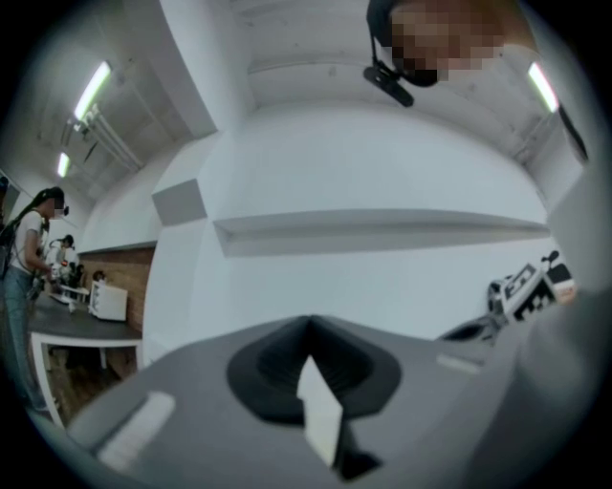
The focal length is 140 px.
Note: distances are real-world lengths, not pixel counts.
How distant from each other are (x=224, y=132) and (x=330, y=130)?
0.739 meters

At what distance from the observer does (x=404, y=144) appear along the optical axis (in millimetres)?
794

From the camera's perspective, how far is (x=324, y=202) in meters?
0.623

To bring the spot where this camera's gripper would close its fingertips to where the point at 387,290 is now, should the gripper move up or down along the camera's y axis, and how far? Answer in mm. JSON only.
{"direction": "down", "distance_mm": 167}

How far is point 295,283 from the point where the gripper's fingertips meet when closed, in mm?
570

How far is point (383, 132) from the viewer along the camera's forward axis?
866 millimetres

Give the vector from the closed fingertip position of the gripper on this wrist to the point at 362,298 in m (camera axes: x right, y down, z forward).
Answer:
(0.243, 0.195, 0.496)

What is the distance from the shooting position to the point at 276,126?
99.1cm

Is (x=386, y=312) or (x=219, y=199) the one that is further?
(x=219, y=199)

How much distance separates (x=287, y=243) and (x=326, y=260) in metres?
0.220

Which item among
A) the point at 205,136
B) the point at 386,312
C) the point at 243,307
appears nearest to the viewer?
the point at 386,312

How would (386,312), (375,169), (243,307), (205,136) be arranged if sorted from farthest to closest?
(205,136) → (375,169) → (243,307) → (386,312)

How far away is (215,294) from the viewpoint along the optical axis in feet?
2.053

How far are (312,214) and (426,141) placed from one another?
119.7 centimetres

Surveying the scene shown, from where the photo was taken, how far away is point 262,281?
676 millimetres

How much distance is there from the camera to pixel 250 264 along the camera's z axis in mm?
716

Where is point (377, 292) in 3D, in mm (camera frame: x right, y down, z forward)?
(322, 227, 608)

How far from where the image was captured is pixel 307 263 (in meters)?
0.692

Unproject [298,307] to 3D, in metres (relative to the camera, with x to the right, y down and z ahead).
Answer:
(-0.039, 0.287, 0.618)

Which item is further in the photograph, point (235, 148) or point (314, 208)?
point (235, 148)

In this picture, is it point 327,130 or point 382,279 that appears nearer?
point 382,279

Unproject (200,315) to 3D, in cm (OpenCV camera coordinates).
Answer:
(-46.5, 31.3, 50.3)

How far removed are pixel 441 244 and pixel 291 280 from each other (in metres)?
0.868

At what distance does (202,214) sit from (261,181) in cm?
35.0

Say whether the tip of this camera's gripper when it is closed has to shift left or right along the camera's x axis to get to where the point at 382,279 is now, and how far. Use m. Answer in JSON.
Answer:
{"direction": "right", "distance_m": 0.345}

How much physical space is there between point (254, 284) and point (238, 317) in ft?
0.605

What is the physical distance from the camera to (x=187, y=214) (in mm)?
624
